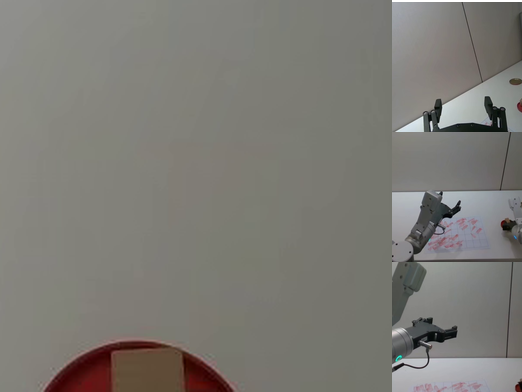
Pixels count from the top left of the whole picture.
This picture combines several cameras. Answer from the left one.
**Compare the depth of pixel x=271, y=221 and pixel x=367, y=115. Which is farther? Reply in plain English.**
It would be pixel x=367, y=115.

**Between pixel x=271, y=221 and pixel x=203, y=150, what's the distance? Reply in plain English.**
Somewhere around 0.038 m.

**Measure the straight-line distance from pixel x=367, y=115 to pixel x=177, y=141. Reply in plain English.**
~0.085 m

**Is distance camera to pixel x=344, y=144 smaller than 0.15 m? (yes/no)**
no

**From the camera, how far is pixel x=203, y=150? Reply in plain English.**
0.267 m from the camera.

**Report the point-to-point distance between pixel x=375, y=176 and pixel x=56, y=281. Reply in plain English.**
Around 0.135 m.

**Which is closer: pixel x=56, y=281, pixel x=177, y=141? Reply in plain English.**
It looks like pixel x=56, y=281 is nearer.

